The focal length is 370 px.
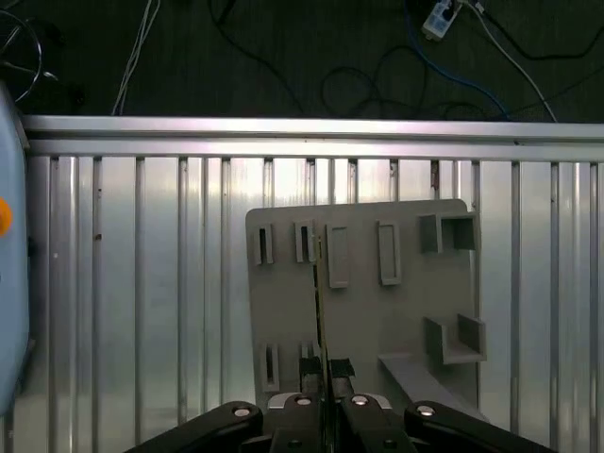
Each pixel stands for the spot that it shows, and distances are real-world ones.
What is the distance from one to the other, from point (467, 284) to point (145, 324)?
0.304 meters

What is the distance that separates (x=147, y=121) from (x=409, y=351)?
324mm

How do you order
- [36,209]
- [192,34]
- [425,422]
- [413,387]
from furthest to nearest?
[192,34], [36,209], [413,387], [425,422]

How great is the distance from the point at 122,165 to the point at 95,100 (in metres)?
1.020

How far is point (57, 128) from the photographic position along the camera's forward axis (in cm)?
34.0

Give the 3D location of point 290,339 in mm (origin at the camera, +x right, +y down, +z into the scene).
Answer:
(-11, 99, 342)

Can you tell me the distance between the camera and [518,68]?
1.216 metres

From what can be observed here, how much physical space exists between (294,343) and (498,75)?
4.106ft

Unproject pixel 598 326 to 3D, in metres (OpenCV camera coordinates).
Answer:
(0.290, 0.093, 0.360)

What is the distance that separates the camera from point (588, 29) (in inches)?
48.50

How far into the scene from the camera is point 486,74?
121.2 centimetres

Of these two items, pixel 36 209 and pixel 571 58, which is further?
pixel 571 58

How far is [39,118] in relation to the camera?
34.1cm

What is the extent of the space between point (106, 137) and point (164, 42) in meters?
1.011

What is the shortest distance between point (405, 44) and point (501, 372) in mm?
1134

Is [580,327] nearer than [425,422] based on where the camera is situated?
No

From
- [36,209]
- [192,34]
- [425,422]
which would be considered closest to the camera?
[425,422]

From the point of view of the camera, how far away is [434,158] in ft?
1.175

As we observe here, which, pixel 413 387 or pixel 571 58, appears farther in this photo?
pixel 571 58

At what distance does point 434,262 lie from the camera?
349 mm

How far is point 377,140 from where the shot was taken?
1.173ft

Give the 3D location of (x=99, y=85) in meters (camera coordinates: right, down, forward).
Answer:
(-0.643, -0.463, 1.174)

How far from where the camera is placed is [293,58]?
1192 millimetres
